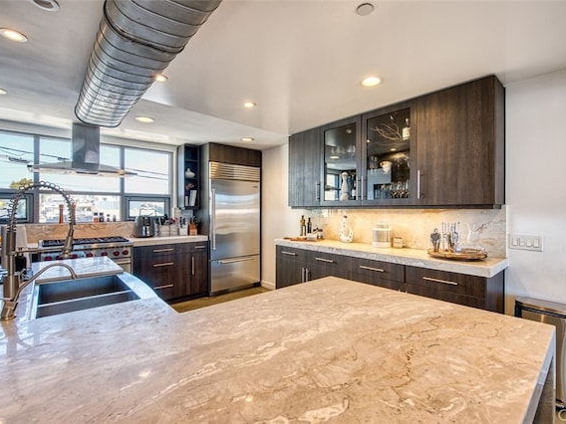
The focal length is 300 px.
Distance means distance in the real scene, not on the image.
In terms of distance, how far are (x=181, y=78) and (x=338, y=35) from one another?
1214 millimetres

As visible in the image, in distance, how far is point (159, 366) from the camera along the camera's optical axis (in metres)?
0.77

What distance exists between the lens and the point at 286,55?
6.14ft

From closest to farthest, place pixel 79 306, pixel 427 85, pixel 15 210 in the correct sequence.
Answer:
pixel 15 210
pixel 79 306
pixel 427 85

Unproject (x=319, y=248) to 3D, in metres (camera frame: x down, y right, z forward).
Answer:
(0.39, 0.39, 3.12)

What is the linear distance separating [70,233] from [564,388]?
9.99 ft

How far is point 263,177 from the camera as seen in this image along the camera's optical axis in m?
4.94

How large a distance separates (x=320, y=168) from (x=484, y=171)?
1.69 m

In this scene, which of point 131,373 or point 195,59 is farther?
point 195,59

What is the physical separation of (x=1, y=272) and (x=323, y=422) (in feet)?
7.59

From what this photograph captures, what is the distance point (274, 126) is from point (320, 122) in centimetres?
55

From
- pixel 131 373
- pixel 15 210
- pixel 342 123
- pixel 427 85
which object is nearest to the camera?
pixel 131 373

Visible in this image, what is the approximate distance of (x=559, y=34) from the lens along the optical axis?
1.61 meters

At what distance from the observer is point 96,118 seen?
8.69 feet

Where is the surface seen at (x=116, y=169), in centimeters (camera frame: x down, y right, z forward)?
(-49, -193, 354)

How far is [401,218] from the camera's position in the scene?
3.03 m

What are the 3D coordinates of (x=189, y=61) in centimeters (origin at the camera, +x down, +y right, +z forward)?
(-100, -61, 199)

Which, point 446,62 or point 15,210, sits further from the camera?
point 446,62

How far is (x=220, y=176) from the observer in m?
4.49

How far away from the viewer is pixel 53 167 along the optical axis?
125 inches

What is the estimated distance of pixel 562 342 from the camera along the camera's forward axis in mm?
1857

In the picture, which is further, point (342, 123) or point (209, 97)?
point (342, 123)

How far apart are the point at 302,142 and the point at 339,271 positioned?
1676 millimetres
